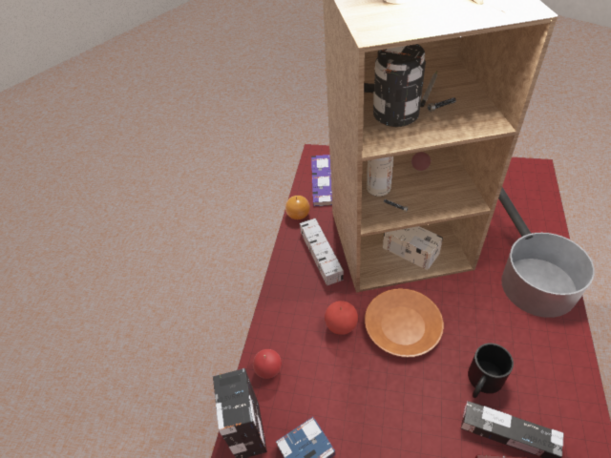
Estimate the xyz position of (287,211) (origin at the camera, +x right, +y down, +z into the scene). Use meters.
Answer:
(-0.047, -0.047, 1.273)

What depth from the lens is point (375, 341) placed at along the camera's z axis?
1020mm

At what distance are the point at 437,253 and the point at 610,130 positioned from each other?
1.867 meters

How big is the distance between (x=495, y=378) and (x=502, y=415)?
0.068 meters

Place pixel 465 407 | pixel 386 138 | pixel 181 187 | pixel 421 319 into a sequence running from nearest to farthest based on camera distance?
pixel 386 138 < pixel 465 407 < pixel 421 319 < pixel 181 187

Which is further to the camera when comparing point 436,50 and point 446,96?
point 436,50

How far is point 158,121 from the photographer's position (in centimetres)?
278.1

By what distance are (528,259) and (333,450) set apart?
2.158ft

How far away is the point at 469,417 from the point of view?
0.889 m

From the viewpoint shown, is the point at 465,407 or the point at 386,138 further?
the point at 465,407

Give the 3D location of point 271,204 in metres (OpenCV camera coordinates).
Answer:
(-0.162, -0.116, 2.258)

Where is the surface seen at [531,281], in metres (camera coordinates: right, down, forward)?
(0.530, 0.124, 1.111)

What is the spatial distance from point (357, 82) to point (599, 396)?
0.774 metres

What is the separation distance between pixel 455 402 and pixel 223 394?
0.463 meters

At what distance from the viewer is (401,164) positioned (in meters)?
1.105

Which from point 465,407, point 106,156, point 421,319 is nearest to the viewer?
point 465,407

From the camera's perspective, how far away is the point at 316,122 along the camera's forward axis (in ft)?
8.728

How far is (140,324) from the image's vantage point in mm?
1871

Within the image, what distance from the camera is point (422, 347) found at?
1010mm

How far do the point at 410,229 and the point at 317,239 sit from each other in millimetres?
232

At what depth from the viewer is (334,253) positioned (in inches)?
47.87

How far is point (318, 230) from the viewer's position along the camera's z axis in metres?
1.218
